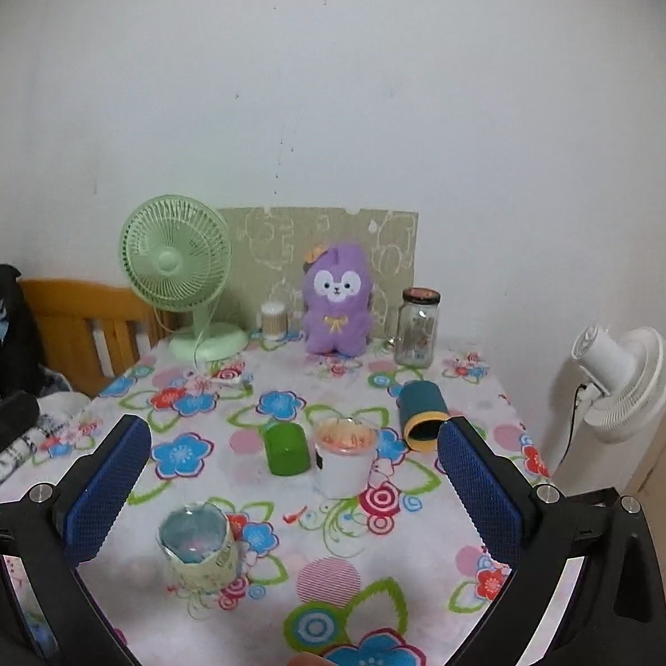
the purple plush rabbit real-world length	8.5in
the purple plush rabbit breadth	5.1in
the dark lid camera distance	22.9in
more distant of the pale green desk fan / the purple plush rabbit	the purple plush rabbit
